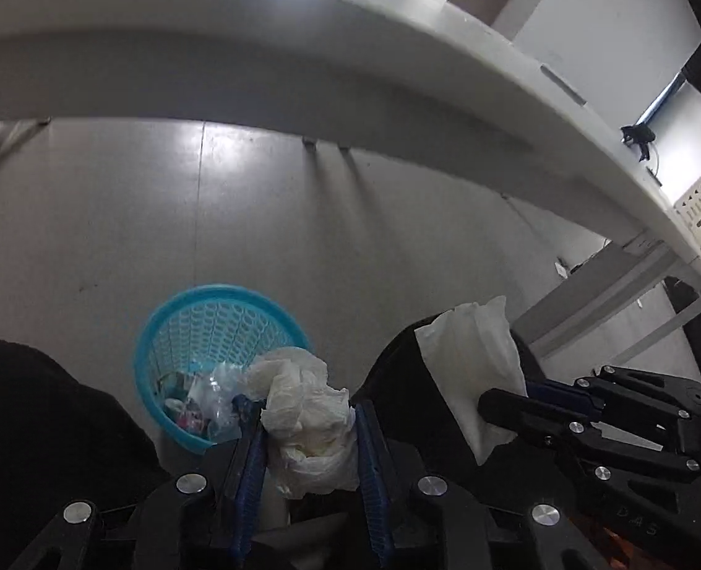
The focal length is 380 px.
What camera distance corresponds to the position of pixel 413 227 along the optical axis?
1.355 m

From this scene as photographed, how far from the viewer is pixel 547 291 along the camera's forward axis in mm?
1593

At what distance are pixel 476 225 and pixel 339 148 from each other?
0.662m

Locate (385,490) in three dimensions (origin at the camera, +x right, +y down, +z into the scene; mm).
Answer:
(9, 45, 76)

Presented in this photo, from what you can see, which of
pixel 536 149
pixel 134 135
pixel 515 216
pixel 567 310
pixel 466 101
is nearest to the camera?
pixel 466 101

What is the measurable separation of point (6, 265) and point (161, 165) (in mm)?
550

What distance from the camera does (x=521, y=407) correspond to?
147 mm

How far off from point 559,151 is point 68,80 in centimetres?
20.8

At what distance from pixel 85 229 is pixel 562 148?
3.243 feet

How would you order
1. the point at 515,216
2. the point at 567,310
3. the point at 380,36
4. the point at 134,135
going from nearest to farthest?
1. the point at 380,36
2. the point at 567,310
3. the point at 134,135
4. the point at 515,216

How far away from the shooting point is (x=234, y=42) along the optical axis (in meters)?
0.091

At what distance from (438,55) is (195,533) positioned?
14.7cm

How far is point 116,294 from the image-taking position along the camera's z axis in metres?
0.732

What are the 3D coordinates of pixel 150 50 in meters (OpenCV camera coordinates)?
(-0.056, -0.072, 0.086)

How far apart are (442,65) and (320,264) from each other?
944 millimetres

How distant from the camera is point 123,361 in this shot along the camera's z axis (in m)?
0.657

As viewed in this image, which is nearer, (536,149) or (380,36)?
(380,36)

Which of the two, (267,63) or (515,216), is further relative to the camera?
(515,216)

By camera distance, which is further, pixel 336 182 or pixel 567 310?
pixel 336 182

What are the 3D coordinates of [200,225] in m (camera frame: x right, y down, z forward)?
(-0.391, -0.164, 0.947)

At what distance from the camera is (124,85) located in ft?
0.324

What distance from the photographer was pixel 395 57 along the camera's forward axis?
4.19 inches

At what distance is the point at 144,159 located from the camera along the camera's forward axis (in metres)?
1.000
